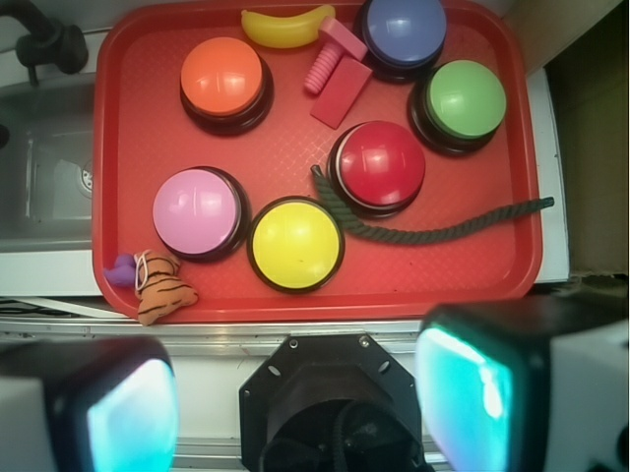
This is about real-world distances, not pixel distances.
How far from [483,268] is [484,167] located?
99 mm

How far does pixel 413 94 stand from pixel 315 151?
4.20 inches

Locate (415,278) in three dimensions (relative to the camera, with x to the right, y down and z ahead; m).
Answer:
(0.109, 0.036, 0.302)

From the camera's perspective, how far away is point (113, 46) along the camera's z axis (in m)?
0.30

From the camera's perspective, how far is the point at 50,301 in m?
0.31

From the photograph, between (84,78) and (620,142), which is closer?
(620,142)

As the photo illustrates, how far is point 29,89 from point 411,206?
42.0 centimetres

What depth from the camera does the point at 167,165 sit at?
306 millimetres

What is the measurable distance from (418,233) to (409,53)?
161mm

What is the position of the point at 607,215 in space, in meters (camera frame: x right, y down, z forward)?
(0.293, -0.024, 0.280)

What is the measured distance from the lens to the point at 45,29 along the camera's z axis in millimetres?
273

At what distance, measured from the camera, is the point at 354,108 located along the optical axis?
307mm

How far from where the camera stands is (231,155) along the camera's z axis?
0.30 m

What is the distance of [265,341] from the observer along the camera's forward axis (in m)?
0.29

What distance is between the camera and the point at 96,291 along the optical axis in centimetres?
30.7

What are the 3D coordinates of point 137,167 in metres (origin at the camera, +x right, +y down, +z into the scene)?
(-0.155, -0.070, 0.306)

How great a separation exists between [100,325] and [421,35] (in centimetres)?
40.2

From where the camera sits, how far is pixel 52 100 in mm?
319

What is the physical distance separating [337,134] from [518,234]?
0.20m
